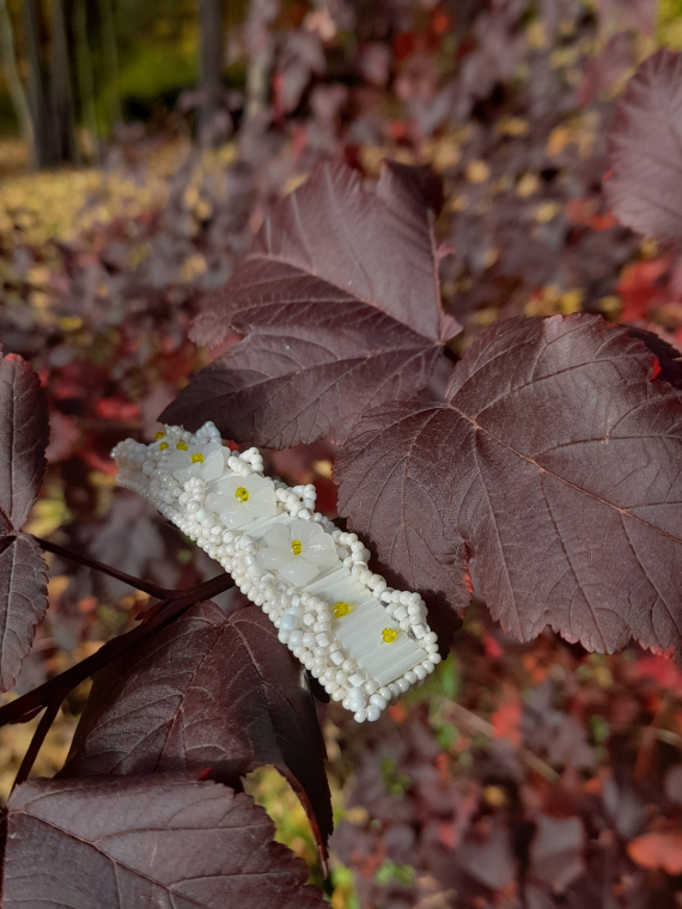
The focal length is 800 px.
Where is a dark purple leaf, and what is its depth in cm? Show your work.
Location: (324, 313)
Edge pixels: (229, 435), (425, 180)
Span in the image = √((425 - 229)² + (435 - 180)²) = 322 px
True span ≈ 7.6 cm
Depth = focal length × true span / span in the image = 800 × 7.6 / 322 = 18.9 cm
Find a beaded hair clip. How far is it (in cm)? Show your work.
Location: (288, 566)
Edge pixels: (126, 439), (415, 683)
Span in the image = √((415 - 126)² + (683 - 439)²) = 378 px
True span ≈ 7.2 cm
Depth = focal length × true span / span in the image = 800 × 7.2 / 378 = 15.2 cm
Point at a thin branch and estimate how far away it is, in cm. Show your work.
Location: (116, 573)
Edge pixels: (34, 538), (192, 595)
Span in the image = √((192 - 34)² + (595 - 538)²) = 168 px
True span ≈ 3.4 cm
Depth = focal length × true span / span in the image = 800 × 3.4 / 168 = 16.2 cm
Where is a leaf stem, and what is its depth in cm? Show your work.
Location: (36, 744)
Edge pixels: (13, 791), (55, 702)
Span in the image = √((55 - 13)² + (791 - 702)²) = 98 px
True span ≈ 1.8 cm
Depth = focal length × true span / span in the image = 800 × 1.8 / 98 = 14.7 cm
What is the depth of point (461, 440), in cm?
15.4
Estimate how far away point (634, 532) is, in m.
0.137
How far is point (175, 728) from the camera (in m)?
0.141
